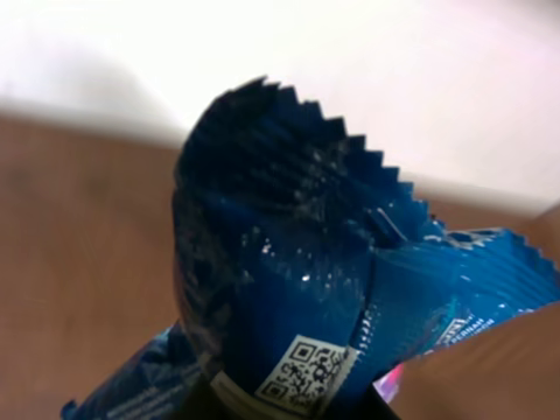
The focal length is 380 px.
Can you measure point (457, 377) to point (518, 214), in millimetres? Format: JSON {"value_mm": 473}
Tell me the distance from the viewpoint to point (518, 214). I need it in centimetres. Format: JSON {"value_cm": 88.1}
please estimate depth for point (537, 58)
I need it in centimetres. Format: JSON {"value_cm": 48.0}
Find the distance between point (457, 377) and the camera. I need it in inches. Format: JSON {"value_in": 23.3}
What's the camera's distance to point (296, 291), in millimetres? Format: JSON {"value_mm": 60}
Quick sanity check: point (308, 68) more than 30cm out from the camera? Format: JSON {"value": true}
